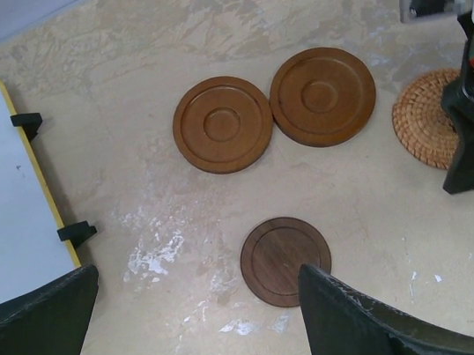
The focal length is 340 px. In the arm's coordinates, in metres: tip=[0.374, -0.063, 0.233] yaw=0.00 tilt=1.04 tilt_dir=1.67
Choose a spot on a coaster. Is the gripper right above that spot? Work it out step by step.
Coaster: pixel (323, 88)
Going straight down, the gripper lands at: (239, 279)
Offset right in the picture ≈ 0.096 m
Offset up in the picture ≈ 0.200 m
Picture right, in the arm's axes = (cos(yaw), sin(yaw)) = (cos(0.00), sin(0.00)) = (1.000, 0.000)
Picture up, in the arm's axes = (-sin(yaw), cos(yaw)) = (0.000, 1.000)
Move = offset right × picture right + offset up × picture up = 0.096 × (1.000, 0.000) + 0.200 × (0.000, 1.000) = (0.096, 0.200) m
Goal = tip + move = (0.374, -0.063) + (0.096, 0.200) = (0.470, 0.137) m
Length of the move = √(0.096² + 0.200²) = 0.222 m
Lined up (within 0.02 m)? 0.222 ≥ 0.02, so no
